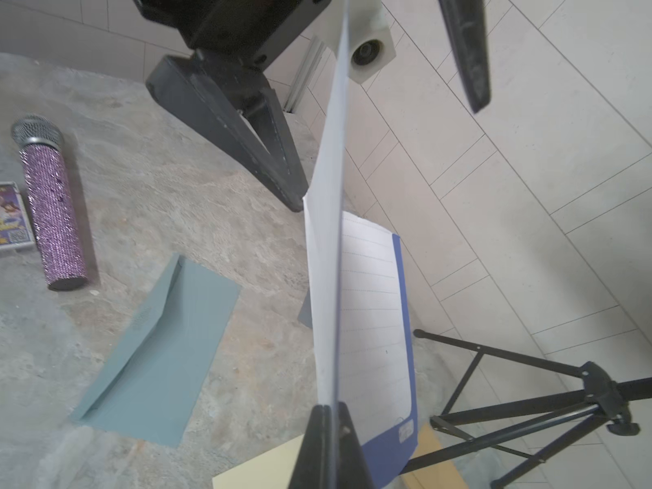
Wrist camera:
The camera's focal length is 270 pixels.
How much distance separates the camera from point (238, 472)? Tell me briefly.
I'd estimate 32.7 cm.

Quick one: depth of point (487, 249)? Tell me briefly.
Around 53.7 cm.

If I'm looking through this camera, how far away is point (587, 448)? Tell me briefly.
Point (587, 448) sits about 46.4 cm away.

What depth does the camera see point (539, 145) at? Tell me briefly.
Close to 46.2 cm.

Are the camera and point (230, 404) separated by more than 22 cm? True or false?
true

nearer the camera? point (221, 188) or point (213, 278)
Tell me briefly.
Point (213, 278) is closest.

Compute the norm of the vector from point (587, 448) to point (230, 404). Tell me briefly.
Approximately 61.5 cm.

